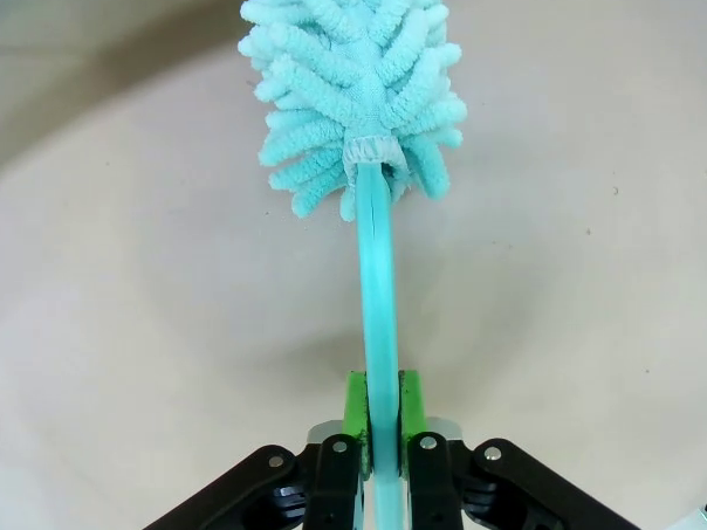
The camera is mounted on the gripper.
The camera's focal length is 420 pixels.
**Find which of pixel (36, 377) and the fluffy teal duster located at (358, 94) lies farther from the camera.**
Seen from the camera, of pixel (36, 377) and the fluffy teal duster located at (358, 94) the further one is pixel (36, 377).

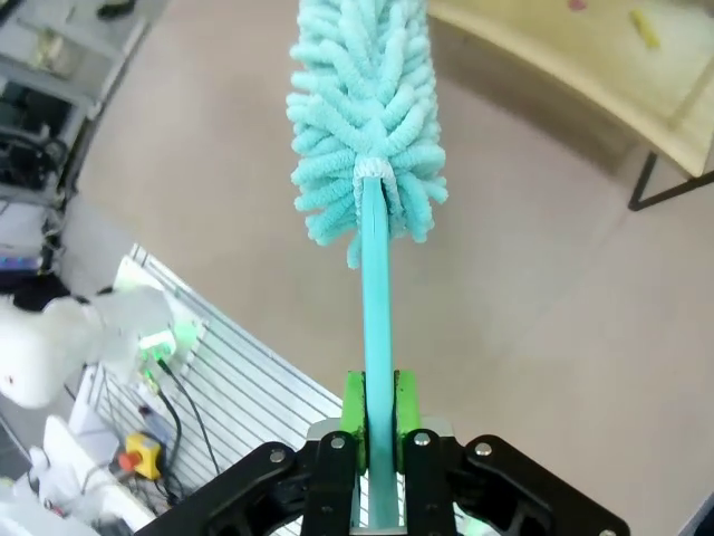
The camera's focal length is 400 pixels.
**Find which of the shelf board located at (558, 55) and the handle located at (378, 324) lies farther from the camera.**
Seen from the camera, of the shelf board located at (558, 55) and the handle located at (378, 324) the further one is the shelf board.

